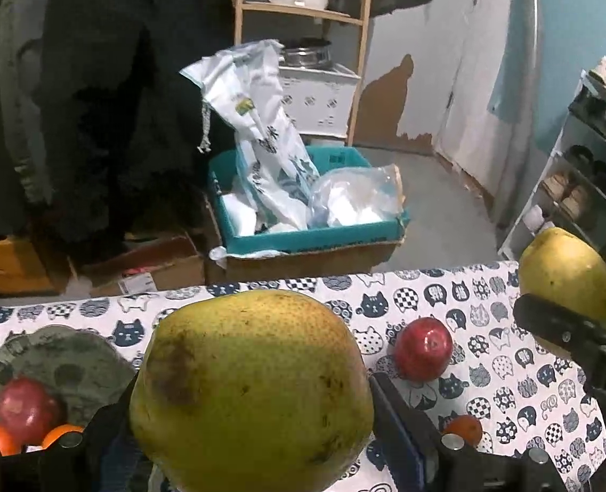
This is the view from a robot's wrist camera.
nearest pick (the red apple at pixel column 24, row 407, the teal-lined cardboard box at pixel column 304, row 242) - The red apple
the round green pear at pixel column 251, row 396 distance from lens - 6 centimetres
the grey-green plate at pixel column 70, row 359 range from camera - 28 centimetres
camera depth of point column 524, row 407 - 34 centimetres
